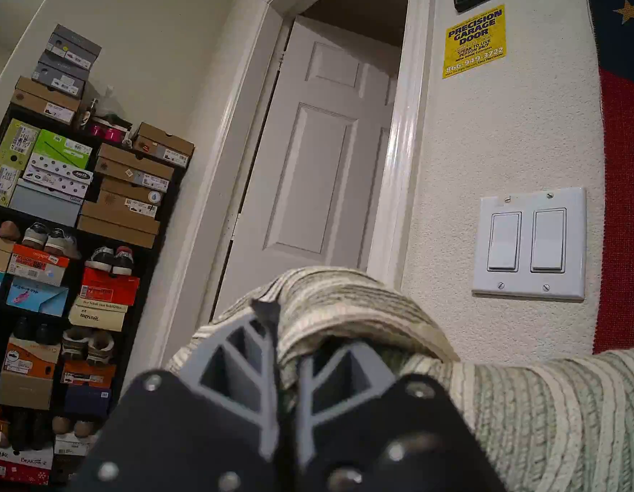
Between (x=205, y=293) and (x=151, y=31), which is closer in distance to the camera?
(x=205, y=293)

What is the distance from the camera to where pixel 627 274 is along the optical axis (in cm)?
27.5

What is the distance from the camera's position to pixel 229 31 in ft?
5.488

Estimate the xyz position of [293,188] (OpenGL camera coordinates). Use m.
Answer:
(-0.079, 0.208, -1.275)

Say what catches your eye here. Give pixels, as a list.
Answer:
- floppy sun hat (552,424)

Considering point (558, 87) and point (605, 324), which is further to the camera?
point (558, 87)

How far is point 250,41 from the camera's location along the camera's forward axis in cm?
133.7

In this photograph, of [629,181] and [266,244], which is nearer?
[629,181]

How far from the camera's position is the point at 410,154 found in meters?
0.509

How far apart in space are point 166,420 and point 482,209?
42.2 centimetres

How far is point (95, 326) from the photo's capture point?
122.9cm

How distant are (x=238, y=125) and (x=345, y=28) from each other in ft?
2.249

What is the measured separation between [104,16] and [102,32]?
0.337ft

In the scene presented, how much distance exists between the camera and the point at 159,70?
1.592 meters

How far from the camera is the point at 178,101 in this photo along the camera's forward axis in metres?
1.637

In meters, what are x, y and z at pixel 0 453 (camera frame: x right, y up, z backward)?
(-1.116, -0.772, -0.978)

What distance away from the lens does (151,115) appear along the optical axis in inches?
60.90

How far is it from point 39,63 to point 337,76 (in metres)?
1.183
